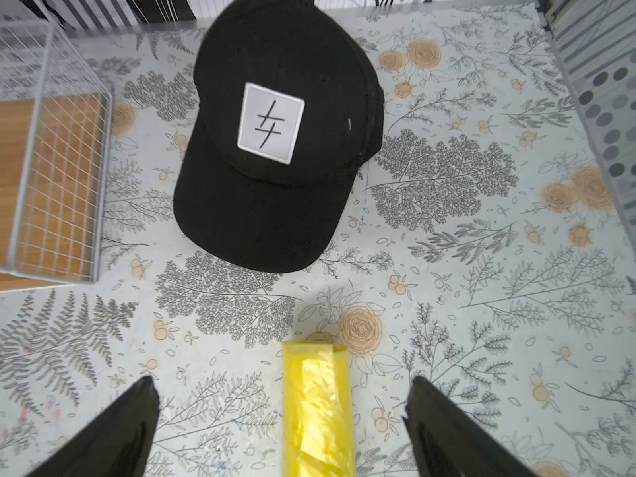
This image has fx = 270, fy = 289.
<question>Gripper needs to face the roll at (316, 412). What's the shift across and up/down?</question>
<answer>right 0.022 m / down 0.090 m</answer>
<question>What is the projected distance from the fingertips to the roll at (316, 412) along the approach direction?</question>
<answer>0.049 m</answer>
